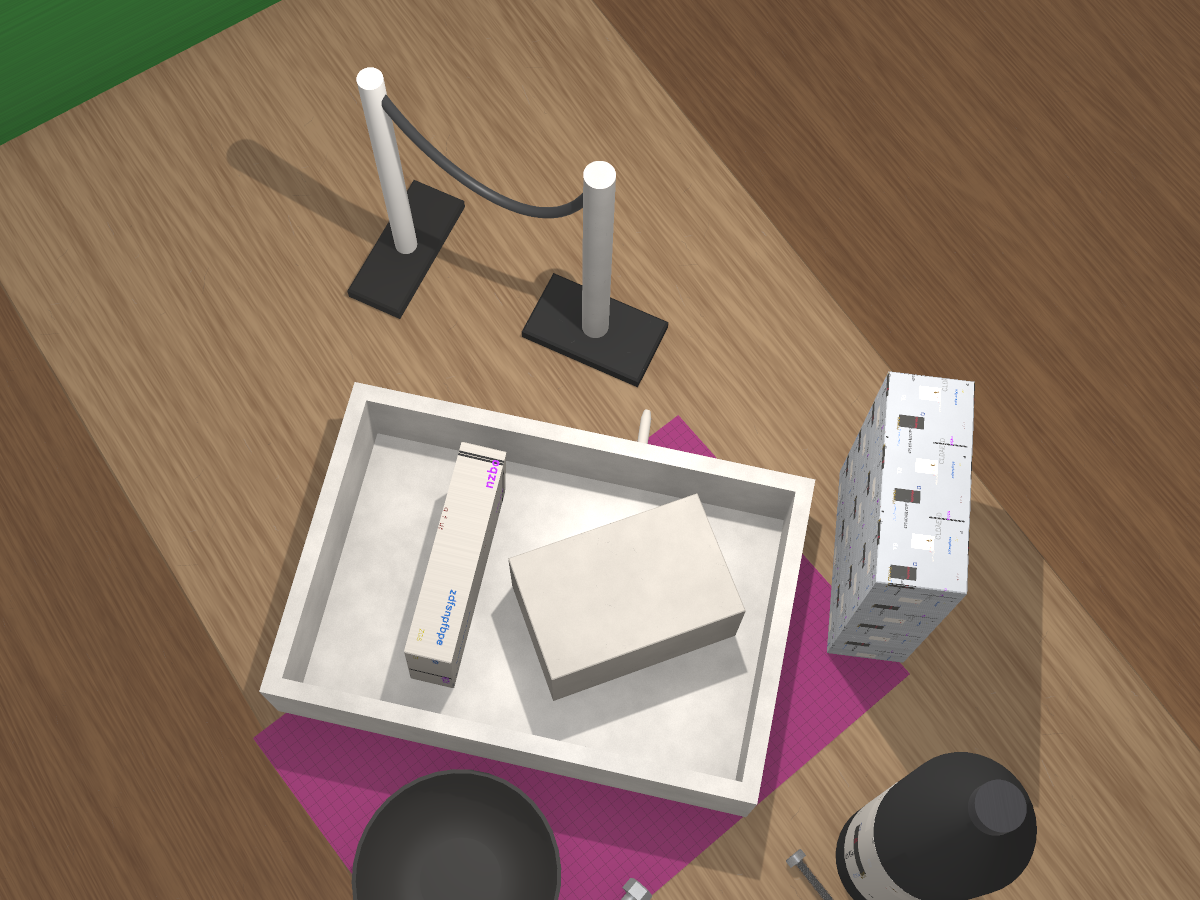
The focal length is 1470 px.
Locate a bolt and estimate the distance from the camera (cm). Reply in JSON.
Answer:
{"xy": [807, 873], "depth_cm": 112.4}

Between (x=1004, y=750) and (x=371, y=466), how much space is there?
56.8 centimetres

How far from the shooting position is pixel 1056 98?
2.262 metres

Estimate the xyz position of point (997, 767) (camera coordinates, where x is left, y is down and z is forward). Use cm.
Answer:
(-25.0, 19.9, 92.2)

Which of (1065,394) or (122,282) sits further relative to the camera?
(1065,394)

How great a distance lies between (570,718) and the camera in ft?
3.840

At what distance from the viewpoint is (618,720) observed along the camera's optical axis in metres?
1.170

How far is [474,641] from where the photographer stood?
119.2 cm

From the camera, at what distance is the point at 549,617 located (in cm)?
111.8

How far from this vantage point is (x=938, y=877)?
90.3cm

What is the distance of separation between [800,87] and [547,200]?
1039 millimetres

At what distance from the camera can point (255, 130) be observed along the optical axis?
4.478ft

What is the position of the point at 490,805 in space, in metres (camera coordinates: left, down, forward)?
(0.084, 0.274, 1.131)

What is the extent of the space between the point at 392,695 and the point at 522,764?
119 millimetres

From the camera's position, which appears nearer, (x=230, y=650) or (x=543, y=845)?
(x=543, y=845)

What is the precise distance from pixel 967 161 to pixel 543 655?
1.393m

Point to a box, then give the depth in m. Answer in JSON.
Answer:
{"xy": [456, 565], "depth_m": 1.114}

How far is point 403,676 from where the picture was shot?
118.0 centimetres

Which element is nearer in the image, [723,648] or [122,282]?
[723,648]
